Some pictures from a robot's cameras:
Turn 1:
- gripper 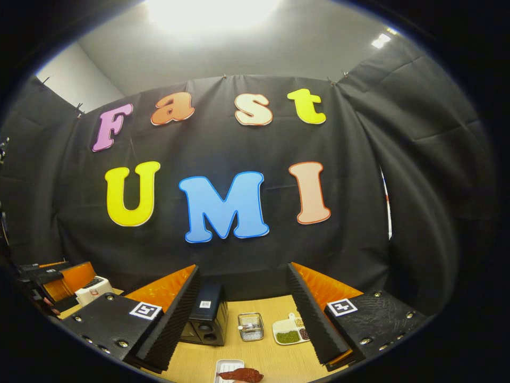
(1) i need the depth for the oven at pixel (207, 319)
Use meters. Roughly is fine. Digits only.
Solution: 0.29
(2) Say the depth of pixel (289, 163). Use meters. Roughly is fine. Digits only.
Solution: 0.72
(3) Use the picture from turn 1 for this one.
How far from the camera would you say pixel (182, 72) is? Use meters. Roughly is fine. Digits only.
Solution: 1.42
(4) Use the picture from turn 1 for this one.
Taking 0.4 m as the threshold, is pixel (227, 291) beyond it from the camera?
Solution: yes
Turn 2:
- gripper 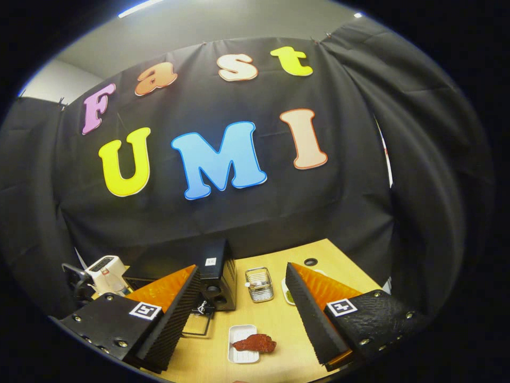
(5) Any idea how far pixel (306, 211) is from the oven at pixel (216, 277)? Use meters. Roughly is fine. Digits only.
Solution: 0.49
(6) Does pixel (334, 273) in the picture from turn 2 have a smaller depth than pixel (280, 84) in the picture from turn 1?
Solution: yes
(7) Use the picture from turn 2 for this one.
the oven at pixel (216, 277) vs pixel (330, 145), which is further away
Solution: pixel (330, 145)
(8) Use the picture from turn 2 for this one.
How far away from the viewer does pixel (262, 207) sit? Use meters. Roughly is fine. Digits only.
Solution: 0.69
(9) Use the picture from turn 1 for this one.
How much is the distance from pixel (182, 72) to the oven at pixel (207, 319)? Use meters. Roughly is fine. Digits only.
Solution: 2.40
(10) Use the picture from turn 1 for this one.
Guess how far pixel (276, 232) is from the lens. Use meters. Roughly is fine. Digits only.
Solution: 0.67
